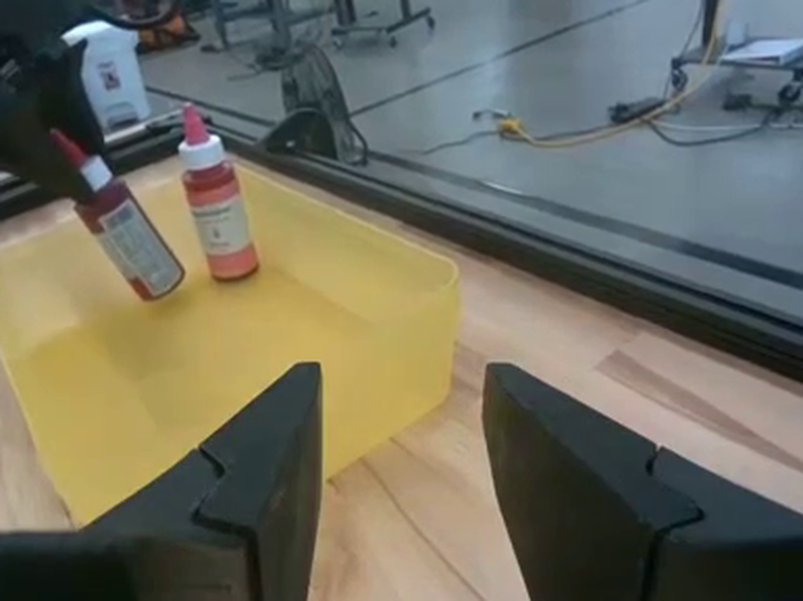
To be in line with the yellow tray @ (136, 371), the fingertips should slide 5.2 in to the left.
Moving straight along its axis, the tool tip reaches the level of the yellow tray after 10.0 in.
